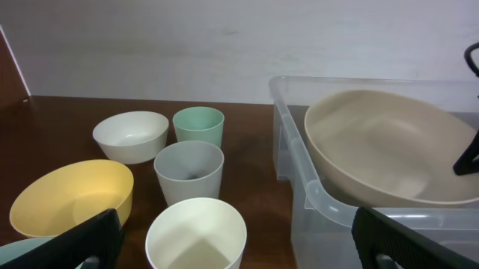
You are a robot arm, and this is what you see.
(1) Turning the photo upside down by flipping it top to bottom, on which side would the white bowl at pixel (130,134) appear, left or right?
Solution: left
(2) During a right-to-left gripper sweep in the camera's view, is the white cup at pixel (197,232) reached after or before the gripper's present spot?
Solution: after
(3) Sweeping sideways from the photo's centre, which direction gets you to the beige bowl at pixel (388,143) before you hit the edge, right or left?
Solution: right
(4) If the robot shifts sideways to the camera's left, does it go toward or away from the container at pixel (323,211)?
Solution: away from
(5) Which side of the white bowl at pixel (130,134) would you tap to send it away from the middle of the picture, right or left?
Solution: right
